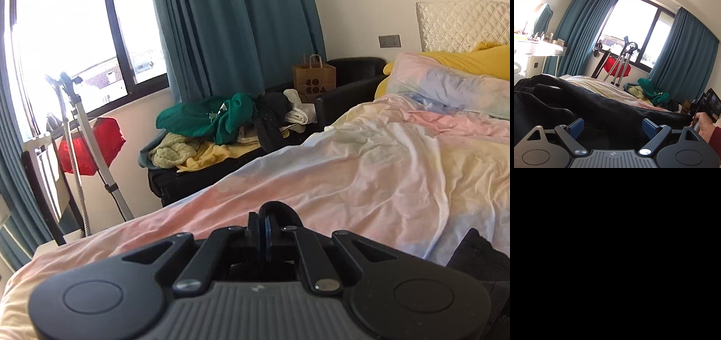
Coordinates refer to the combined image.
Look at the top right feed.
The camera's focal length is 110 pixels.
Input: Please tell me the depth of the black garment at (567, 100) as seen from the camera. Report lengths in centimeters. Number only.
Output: 29.7
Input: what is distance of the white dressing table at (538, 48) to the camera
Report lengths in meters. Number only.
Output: 0.978
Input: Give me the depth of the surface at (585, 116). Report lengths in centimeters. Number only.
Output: 29.3
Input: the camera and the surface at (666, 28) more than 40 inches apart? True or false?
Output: True.
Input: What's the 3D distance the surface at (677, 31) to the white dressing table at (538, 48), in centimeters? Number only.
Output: 218.5
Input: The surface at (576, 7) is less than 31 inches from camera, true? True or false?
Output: False.
